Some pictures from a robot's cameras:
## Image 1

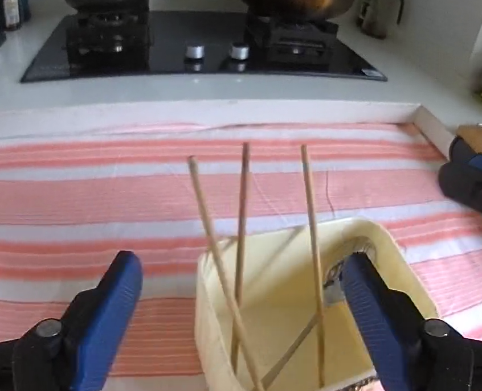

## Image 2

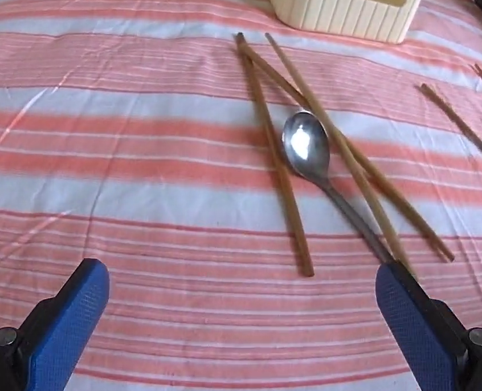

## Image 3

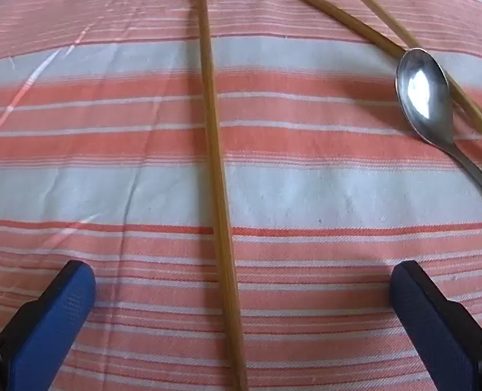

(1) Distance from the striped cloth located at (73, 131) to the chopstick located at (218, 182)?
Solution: 7.2 cm
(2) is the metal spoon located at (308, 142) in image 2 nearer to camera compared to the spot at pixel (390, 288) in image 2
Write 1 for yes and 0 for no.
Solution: 0
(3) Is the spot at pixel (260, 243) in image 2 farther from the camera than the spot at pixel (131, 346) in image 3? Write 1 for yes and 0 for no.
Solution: 1
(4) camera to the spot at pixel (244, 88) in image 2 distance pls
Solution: 26.2 cm
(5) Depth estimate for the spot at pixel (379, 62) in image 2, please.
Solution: 31.7 cm
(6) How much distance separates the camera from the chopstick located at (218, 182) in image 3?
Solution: 12.9 cm
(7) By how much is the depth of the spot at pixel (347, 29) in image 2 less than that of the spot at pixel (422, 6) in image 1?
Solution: 49.9 cm
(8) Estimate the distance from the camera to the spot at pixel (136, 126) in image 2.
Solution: 22.2 cm
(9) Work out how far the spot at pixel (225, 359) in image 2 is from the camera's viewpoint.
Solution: 14.9 cm
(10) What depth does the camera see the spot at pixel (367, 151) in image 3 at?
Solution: 13.6 cm
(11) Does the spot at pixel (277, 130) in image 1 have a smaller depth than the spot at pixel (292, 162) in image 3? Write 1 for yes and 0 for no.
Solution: 0
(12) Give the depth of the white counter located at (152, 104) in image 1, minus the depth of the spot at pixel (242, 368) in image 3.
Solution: 42.2 cm
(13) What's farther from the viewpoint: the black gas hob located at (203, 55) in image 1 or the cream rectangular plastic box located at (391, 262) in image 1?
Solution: the black gas hob
